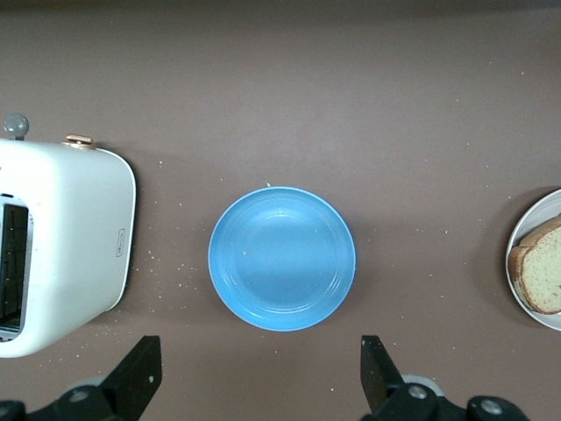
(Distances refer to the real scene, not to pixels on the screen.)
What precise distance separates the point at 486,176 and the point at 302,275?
281 millimetres

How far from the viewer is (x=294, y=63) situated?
0.45 meters

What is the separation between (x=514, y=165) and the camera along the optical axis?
0.45 meters

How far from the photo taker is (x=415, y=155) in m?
0.46

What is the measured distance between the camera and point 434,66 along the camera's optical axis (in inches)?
17.41

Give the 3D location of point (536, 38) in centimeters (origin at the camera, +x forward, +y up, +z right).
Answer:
(43.2, 22.6, 32.3)

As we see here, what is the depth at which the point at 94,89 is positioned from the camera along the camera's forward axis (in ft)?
1.54

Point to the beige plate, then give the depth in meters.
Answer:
[529,221], 0.446 meters

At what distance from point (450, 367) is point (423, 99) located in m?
0.38

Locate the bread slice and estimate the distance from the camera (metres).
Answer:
[541,278], 0.428 metres

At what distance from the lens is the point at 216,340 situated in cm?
49.9

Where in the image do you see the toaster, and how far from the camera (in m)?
[61, 245], 0.337 m

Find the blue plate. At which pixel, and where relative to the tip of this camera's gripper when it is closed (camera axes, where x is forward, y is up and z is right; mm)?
[282,258], offset (308, 2, 9)

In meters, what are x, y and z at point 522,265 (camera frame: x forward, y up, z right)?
(0.419, -0.063, 0.298)

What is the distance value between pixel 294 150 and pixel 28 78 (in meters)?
0.39

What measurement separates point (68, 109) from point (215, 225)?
0.27 metres

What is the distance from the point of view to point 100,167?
0.40 m

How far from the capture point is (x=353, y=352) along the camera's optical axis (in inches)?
19.25

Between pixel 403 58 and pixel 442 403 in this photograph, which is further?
pixel 403 58

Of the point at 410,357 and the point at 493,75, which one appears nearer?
the point at 493,75

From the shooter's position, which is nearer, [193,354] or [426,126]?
[426,126]
